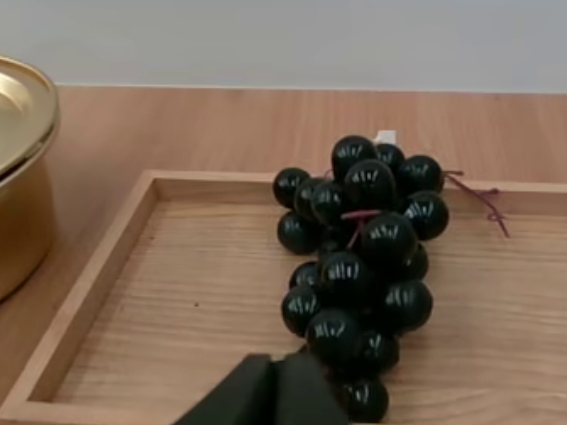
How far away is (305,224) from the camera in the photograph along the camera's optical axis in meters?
0.310

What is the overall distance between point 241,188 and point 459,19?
7.94 inches

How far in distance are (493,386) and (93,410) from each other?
14.9 cm

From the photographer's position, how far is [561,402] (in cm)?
24.1

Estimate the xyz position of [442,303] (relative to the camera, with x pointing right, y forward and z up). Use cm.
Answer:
(7.2, 28.9, -4.1)

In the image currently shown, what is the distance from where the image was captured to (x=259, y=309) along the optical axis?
0.973 ft

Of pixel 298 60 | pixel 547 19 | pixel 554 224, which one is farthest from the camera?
pixel 298 60

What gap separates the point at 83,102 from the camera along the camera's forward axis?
49.3cm

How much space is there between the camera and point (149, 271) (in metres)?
0.324

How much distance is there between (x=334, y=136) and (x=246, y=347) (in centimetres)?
19.1

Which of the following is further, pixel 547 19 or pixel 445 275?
pixel 547 19

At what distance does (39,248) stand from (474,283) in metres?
0.213

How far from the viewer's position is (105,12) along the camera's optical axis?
0.477 meters

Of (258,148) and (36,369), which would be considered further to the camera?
(258,148)

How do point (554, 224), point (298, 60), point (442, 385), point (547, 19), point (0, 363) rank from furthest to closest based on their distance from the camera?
1. point (298, 60)
2. point (547, 19)
3. point (554, 224)
4. point (0, 363)
5. point (442, 385)

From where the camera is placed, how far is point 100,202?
15.35 inches

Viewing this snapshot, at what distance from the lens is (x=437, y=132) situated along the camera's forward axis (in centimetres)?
42.4

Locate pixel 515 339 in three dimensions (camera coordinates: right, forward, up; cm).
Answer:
(9.8, 26.8, -5.4)

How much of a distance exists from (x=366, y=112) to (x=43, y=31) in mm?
242

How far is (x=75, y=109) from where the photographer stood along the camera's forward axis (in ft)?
1.595

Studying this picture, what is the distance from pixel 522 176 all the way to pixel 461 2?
0.133m

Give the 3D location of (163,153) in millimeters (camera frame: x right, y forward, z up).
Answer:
(-75, 427, 38)

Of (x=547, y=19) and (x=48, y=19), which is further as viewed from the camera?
(x=48, y=19)
